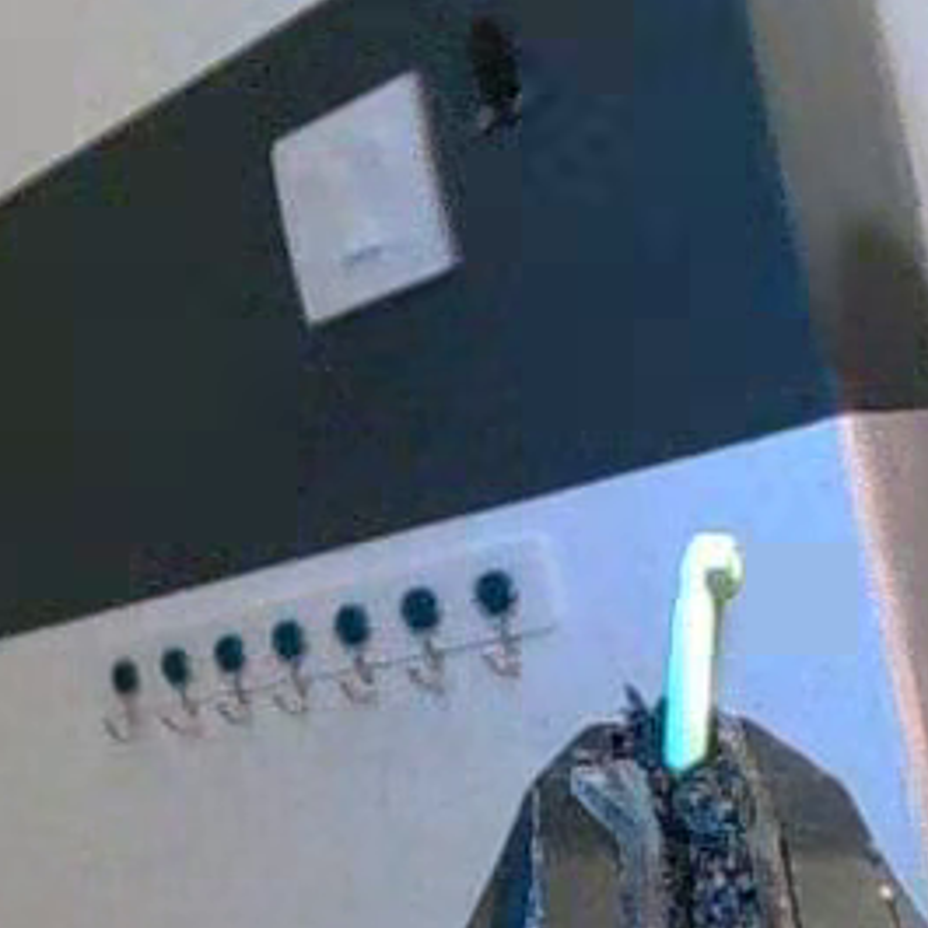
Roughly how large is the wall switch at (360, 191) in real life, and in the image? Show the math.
Actual span ≈ 7.9 cm
Opposite edges: (341, 107), (384, 298)
Span in pixels = √((384 − 341)² + (298 − 107)²) = 196 px
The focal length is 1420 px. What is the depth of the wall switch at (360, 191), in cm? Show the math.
Distance = focal length × actual span / span in pixels = 1420 × 7.9 / 196 = 57.2 cm
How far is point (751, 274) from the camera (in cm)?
47.3
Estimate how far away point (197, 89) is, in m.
0.618
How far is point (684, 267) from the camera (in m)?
0.486
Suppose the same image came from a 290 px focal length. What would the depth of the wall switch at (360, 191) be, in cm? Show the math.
Distance = focal length × actual span / span in pixels = 290 × 7.9 / 196 = 11.7 cm
